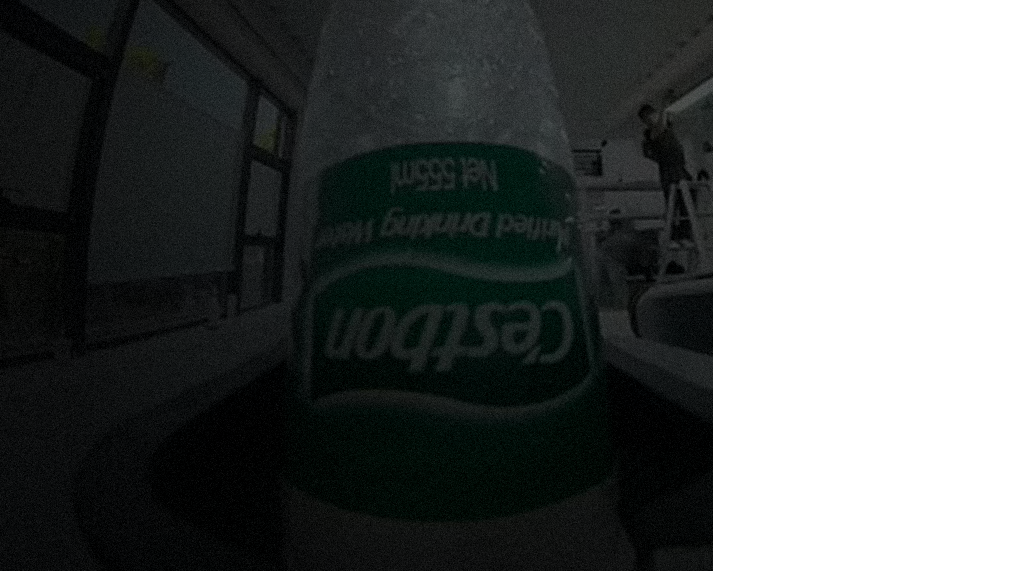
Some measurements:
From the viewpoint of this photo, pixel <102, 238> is 7.0 feet away.
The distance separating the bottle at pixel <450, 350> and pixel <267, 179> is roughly 13.7 feet.
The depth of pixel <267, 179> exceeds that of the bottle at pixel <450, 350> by 12.9 feet.
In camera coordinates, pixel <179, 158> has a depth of 8.8 feet.
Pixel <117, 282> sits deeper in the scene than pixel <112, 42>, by 1.8 feet.
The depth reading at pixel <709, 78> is 7.5 feet.
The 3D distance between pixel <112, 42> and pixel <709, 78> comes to 15.3 feet.
